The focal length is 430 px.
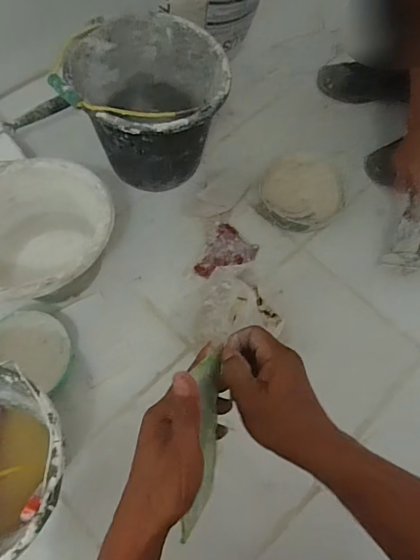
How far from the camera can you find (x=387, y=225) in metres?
0.888

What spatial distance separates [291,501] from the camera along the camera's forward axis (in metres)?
0.685

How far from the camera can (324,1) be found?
113.5 centimetres

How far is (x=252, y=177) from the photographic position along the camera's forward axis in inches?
36.01

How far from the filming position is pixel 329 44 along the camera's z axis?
1.177 m

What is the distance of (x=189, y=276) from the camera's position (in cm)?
83.1

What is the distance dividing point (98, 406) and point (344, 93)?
3.065 ft

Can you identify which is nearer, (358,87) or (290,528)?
(290,528)

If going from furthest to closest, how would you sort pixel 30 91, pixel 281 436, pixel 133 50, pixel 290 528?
pixel 30 91 → pixel 133 50 → pixel 290 528 → pixel 281 436

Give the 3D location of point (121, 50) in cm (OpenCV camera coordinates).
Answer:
(-17.2, -44.7, 82.9)

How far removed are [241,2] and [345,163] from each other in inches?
15.95

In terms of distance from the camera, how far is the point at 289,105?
1069 mm

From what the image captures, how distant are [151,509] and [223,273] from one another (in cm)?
43.2

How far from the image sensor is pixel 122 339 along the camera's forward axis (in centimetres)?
78.2

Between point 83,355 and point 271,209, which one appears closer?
point 83,355

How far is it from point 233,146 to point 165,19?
0.939 ft

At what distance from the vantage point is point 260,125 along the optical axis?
1.021 m

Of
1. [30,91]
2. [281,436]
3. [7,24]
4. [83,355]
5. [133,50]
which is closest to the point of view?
[281,436]

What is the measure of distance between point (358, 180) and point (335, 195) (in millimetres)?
91

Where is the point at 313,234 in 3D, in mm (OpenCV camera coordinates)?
(212, -94, 869)

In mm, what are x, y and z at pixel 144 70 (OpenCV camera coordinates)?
(-133, -426, 865)

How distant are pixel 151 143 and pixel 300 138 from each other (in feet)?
1.403

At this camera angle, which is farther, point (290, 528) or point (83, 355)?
point (83, 355)
